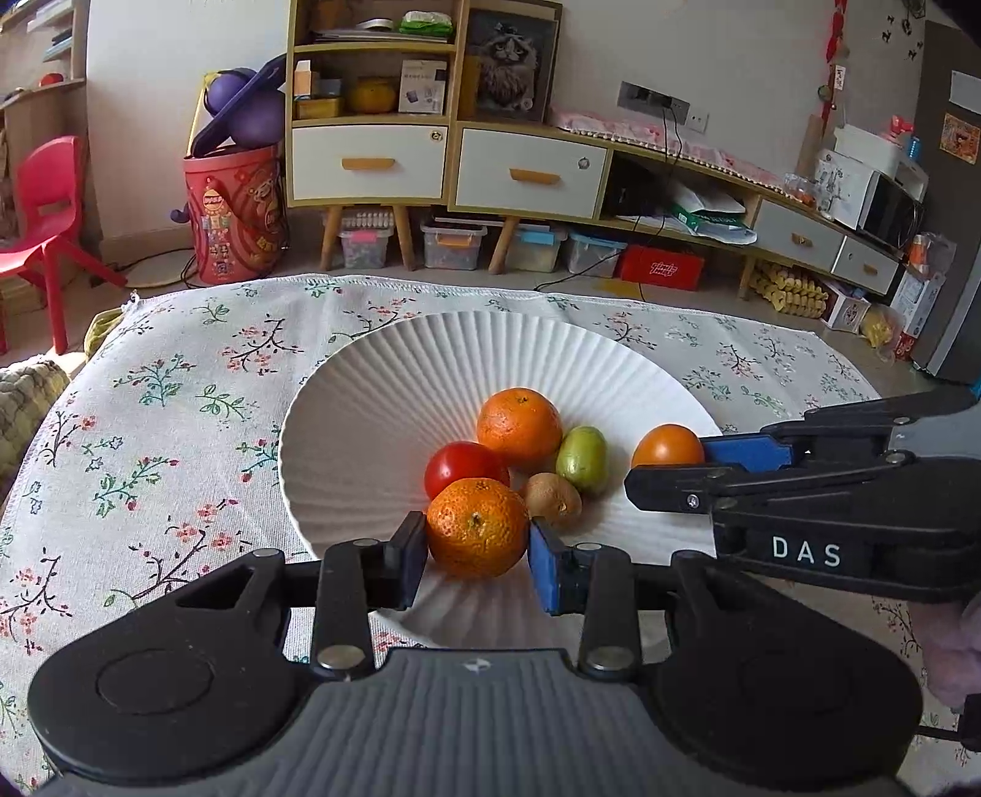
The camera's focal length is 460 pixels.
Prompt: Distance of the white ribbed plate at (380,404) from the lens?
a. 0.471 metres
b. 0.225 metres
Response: b. 0.225 metres

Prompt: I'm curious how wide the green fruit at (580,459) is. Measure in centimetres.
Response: 2.5 centimetres

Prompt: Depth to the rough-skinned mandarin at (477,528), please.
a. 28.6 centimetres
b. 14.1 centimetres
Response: b. 14.1 centimetres

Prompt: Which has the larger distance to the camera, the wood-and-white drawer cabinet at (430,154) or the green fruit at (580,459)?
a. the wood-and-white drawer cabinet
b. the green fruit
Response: a. the wood-and-white drawer cabinet

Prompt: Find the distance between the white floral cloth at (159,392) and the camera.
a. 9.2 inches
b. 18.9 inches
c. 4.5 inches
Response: a. 9.2 inches

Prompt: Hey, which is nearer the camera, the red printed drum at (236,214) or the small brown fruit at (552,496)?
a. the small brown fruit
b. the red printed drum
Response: a. the small brown fruit

